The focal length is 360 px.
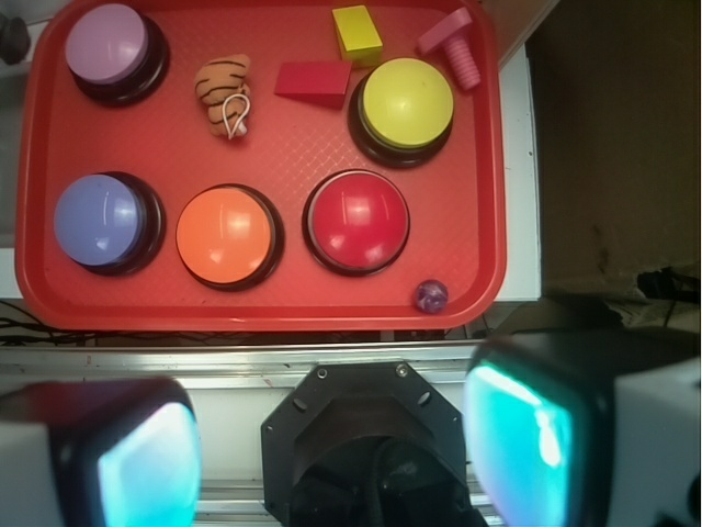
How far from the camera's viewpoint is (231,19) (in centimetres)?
29.8

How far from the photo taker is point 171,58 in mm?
295

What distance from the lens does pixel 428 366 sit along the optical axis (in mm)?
289

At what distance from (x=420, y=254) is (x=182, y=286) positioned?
0.19 meters

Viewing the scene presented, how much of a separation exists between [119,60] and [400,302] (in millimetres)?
290

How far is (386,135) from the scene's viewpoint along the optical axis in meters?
0.27

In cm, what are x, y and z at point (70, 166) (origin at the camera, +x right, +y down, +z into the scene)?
(-22.1, -8.6, 29.0)

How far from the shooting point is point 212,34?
297 millimetres

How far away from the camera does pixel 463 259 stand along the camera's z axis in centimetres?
29.5

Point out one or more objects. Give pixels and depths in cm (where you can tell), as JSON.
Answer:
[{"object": "blue button", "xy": [100, 220], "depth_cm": 25.3}, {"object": "pink button", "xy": [108, 41], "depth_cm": 26.1}, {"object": "red tray", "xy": [274, 313]}, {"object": "orange button", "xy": [225, 235], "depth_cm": 25.6}, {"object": "red wedge block", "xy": [315, 83], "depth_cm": 28.9}, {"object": "orange plush tiger", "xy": [223, 86], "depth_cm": 27.0}]

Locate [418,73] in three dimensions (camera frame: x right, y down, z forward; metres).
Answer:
(0.064, -0.147, 0.266)

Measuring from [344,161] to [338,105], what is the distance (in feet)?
0.15

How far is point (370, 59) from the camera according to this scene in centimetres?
28.9

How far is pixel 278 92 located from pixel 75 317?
0.798ft

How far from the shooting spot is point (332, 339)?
296 millimetres
